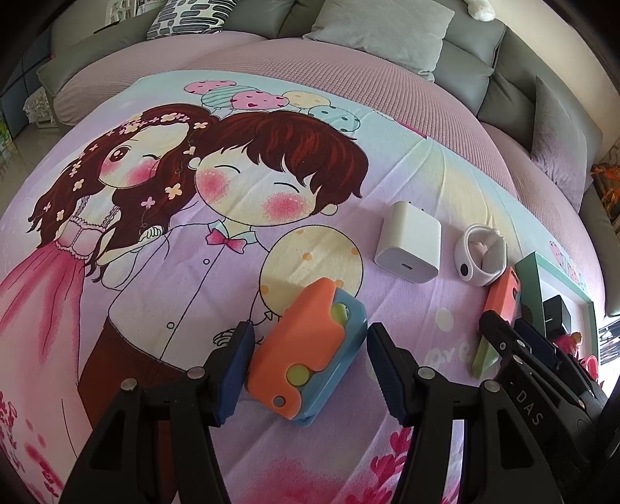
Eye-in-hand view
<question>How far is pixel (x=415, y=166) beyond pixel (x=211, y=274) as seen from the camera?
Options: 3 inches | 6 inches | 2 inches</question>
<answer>3 inches</answer>
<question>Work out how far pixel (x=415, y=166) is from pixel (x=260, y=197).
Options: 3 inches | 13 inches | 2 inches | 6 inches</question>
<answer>6 inches</answer>
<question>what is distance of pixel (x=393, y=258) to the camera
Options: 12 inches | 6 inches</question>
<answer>6 inches</answer>
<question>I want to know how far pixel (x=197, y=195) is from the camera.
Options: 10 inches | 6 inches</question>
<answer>6 inches</answer>
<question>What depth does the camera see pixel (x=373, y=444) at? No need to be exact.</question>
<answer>4 inches.</answer>
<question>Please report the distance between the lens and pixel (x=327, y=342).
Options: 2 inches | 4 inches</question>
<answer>4 inches</answer>
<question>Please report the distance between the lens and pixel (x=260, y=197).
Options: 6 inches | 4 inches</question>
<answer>6 inches</answer>
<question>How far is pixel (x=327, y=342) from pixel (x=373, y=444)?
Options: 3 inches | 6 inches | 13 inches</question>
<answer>3 inches</answer>
